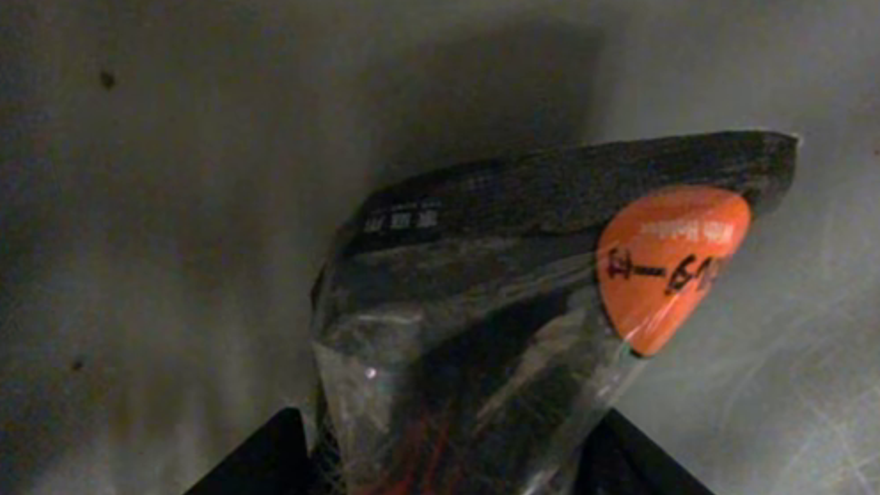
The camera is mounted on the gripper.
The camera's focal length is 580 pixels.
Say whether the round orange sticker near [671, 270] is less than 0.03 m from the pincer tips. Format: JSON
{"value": false}
